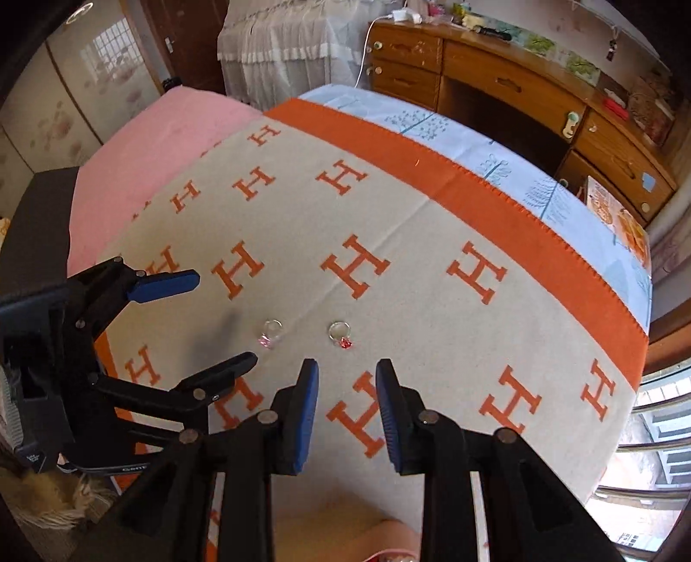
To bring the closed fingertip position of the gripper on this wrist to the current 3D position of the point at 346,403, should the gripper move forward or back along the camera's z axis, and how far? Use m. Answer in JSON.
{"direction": "forward", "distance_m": 0.049}

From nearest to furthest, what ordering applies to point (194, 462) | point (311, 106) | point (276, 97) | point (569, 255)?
point (194, 462) < point (569, 255) < point (311, 106) < point (276, 97)

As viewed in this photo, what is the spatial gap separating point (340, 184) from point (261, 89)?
5.346 feet

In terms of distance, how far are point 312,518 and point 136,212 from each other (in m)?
0.457

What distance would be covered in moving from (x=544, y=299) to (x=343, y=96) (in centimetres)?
43.8

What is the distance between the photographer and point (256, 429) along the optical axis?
6.9 cm

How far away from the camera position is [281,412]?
0.263ft

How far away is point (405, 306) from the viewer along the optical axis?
20.3 cm

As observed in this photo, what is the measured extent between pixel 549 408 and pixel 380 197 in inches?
9.93

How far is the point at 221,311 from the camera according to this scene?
21.7 cm

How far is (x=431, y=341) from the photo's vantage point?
0.623 feet

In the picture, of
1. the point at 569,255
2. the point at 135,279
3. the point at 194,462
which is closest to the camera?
the point at 194,462

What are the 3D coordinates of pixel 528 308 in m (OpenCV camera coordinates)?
(0.158, 0.009, 0.190)

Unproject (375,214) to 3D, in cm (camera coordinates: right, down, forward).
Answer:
(2.8, -7.9, 24.2)

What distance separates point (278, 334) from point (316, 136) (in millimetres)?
270

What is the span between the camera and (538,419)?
15.2 cm

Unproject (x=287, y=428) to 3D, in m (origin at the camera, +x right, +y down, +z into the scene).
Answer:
(-0.018, 0.040, 0.073)

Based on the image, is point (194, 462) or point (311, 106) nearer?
point (194, 462)

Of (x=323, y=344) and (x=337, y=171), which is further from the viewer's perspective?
(x=337, y=171)

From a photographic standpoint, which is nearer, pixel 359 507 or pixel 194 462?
pixel 194 462

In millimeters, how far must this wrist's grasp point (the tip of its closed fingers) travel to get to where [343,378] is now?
61

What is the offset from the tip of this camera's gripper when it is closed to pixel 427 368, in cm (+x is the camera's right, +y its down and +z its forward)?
(5.8, 1.5, 5.3)

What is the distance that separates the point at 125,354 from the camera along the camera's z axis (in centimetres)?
21.0

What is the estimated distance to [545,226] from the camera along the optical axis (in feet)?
0.721

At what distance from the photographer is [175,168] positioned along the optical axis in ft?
1.836

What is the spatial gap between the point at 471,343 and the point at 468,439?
0.434 ft

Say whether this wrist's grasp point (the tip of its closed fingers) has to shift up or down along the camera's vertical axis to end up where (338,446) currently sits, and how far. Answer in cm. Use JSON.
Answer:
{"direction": "down", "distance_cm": 6.8}
